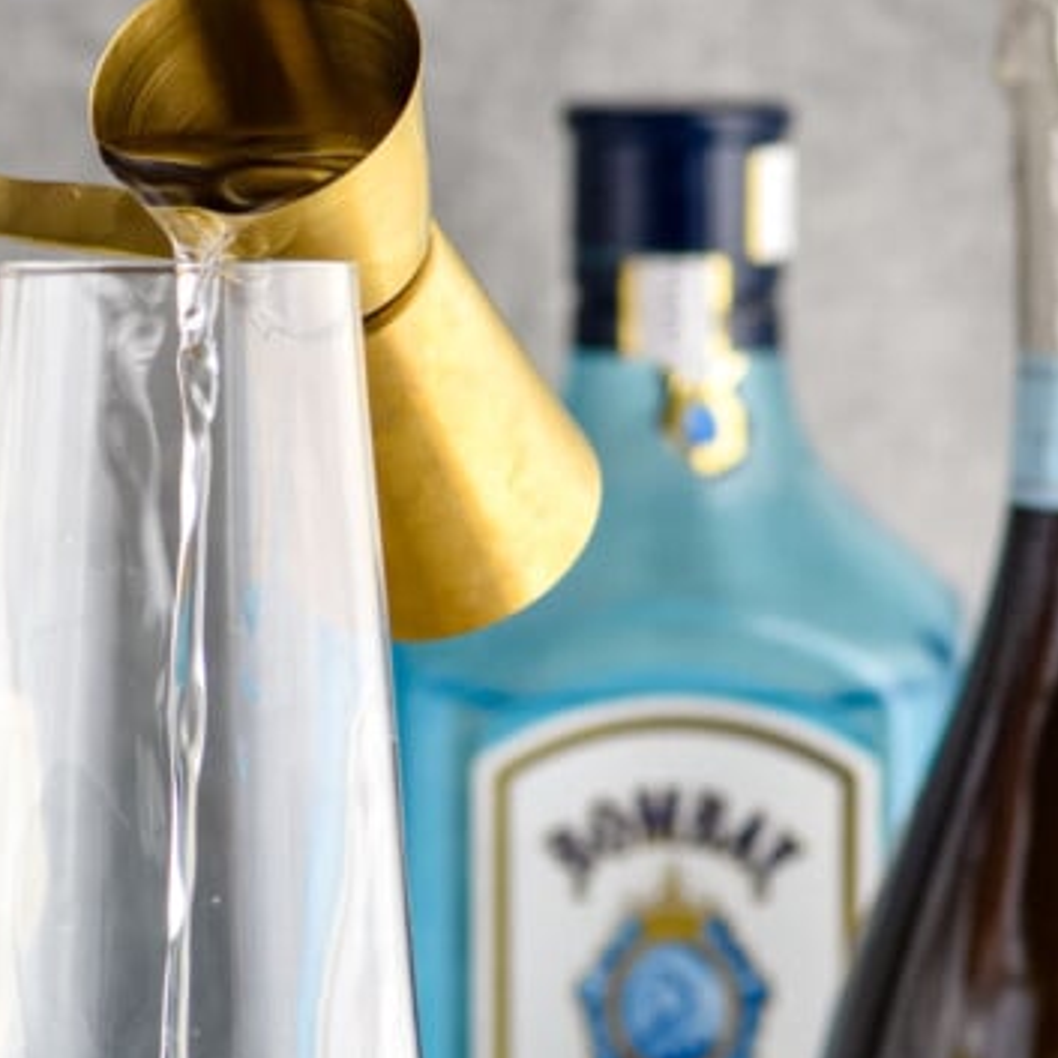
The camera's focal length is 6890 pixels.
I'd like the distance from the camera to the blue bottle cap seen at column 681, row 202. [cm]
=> 100.2 centimeters
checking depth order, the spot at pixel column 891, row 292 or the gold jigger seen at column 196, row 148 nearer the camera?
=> the gold jigger seen at column 196, row 148
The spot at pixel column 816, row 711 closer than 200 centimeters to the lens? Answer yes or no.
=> yes
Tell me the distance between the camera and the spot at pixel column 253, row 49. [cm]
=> 77.5 centimeters
